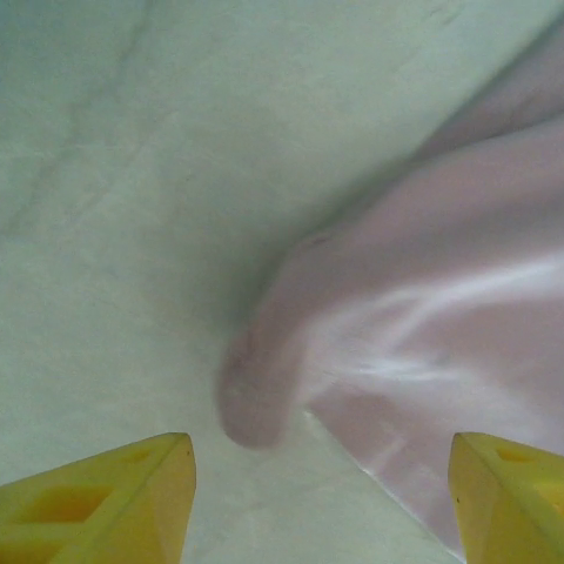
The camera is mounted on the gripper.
Fingertips to the pink cloth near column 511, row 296, what's the distance?
0.097 m
